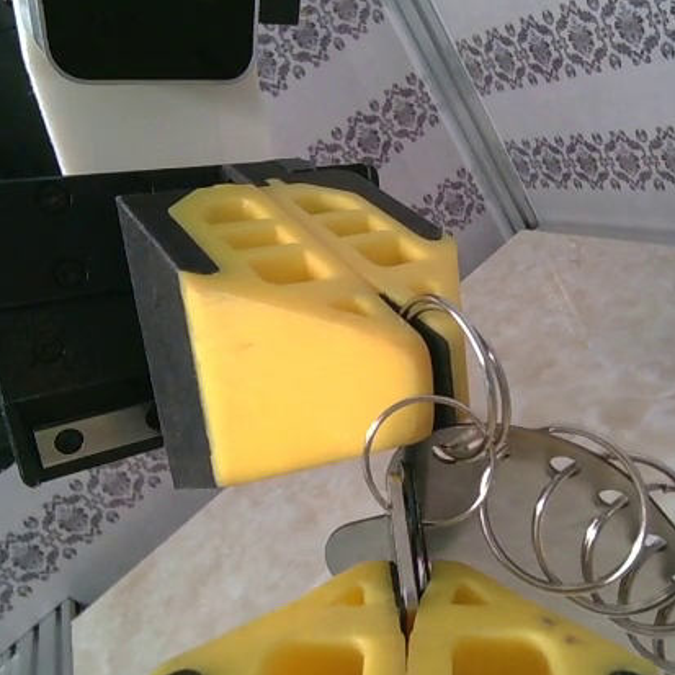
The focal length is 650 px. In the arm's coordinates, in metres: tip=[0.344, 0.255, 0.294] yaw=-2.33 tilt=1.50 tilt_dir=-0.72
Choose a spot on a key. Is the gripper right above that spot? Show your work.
Key: at (404, 523)
Going straight down, the gripper lands at: (410, 601)
Gap right in the image ≈ 0.006 m
Gap up in the image ≈ 0.002 m
Image right, in the arm's axes = (cos(yaw), sin(yaw)) = (cos(-2.33), sin(-2.33)) = (-0.688, -0.725)
Image up, in the arm's axes = (-sin(yaw), cos(yaw)) = (0.725, -0.688)
Move = gap right * image right + gap up * image up = 0.006 * (-0.688, -0.725) + 0.002 * (0.725, -0.688) = (-0.003, -0.006) m
New position = tip + move = (0.344, 0.255) + (-0.003, -0.006) = (0.341, 0.249) m
Distance to move = sqrt((-0.003)^2 + (-0.006)^2) = 0.007 m
Lined up (within 0.02 m)? 0.007 < 0.02, so yes
